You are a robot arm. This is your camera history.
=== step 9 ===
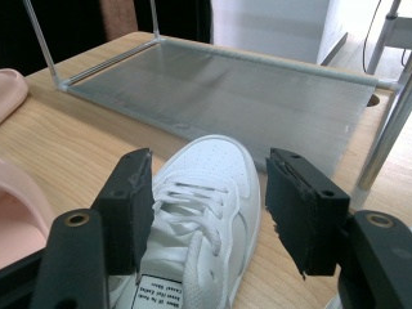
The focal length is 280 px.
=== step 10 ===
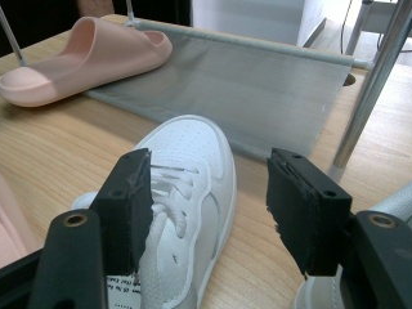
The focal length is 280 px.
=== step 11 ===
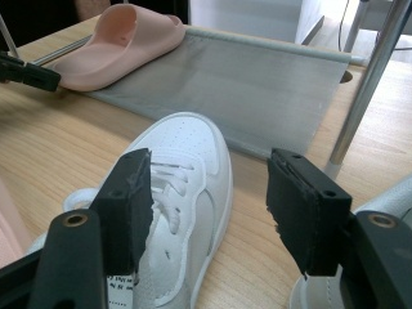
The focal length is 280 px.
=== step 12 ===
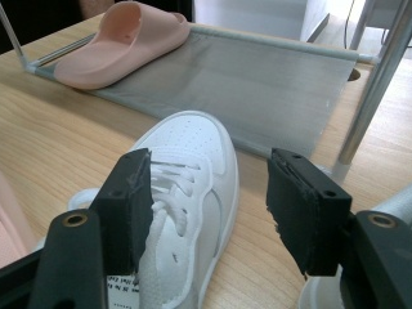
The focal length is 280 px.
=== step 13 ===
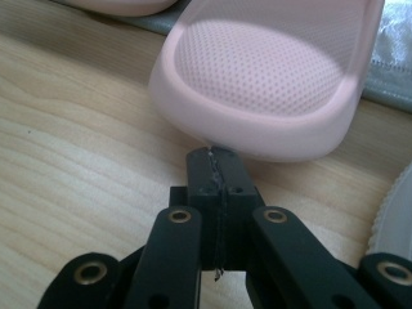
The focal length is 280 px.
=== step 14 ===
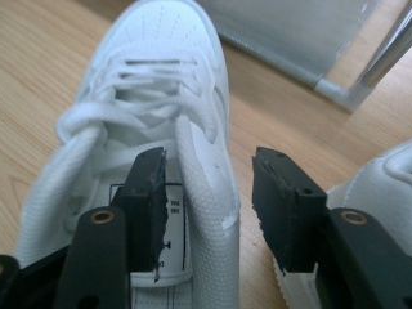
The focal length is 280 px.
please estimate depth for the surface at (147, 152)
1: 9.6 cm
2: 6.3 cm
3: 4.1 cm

1

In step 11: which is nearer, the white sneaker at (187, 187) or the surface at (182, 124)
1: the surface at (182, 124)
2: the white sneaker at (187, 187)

2

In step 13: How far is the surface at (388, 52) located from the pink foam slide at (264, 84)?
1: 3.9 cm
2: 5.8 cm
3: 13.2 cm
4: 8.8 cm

3

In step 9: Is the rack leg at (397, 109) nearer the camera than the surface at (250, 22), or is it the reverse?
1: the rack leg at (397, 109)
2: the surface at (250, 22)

1

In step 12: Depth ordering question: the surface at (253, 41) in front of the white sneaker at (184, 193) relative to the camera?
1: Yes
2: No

2

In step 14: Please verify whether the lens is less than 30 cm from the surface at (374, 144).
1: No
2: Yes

2

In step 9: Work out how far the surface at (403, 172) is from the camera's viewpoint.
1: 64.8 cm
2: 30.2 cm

2

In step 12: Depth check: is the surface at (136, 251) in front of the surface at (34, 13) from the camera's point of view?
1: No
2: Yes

2

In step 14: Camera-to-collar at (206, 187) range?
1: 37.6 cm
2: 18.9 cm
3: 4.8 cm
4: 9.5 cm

4

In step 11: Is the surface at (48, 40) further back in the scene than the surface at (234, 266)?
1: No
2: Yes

2

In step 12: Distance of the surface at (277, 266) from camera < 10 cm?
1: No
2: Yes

1

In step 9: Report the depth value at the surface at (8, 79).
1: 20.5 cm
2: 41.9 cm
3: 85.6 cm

2

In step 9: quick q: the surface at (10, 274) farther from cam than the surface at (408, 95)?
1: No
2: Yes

1

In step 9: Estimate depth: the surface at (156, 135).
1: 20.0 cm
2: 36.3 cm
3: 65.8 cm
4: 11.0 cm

2

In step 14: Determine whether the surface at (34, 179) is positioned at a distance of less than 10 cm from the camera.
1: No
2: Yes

1

